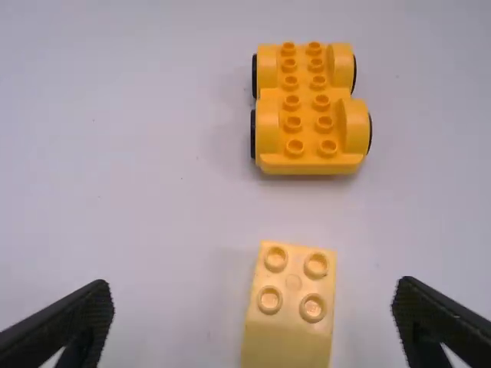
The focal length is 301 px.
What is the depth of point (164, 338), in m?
0.125
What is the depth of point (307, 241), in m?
0.145
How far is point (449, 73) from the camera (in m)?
0.204
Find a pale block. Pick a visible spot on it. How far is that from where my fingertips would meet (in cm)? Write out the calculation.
Where the fingertips would meet: pixel (253, 295), depth ≈ 9.5 cm
Pale block: pixel (291, 307), depth ≈ 10.0 cm
Ahead = object depth - fingertip depth = 10.0 - 9.5 = 0.5 cm
Right of the fingertips ≈ 1.3 cm
Down from the fingertips ≈ 0.6 cm
Straight-line distance = √(ahead² + right² + down²) = √(0.5² + 1.3² + 0.6²) = 1.5 cm
